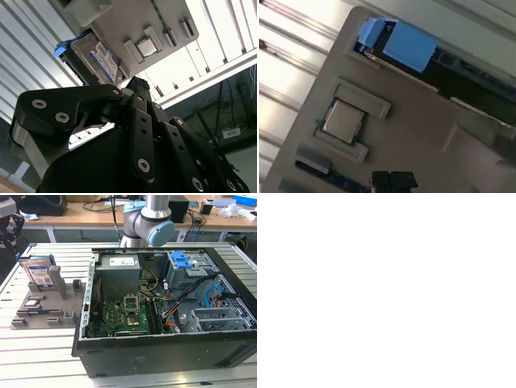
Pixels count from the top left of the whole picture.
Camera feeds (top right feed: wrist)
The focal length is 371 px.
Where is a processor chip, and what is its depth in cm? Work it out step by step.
Pixel: (343, 118)
Opposite edges: (327, 113), (359, 130)
Apparent size = sqrt((359 - 327)**2 + (130 - 113)**2) = 36 px
True size ~ 3.4 cm
Depth = focal length * true size / apparent size = 371 * 3.4 / 36 = 35.0 cm
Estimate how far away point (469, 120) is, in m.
0.36
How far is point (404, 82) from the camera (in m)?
0.36
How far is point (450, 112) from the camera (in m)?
0.36
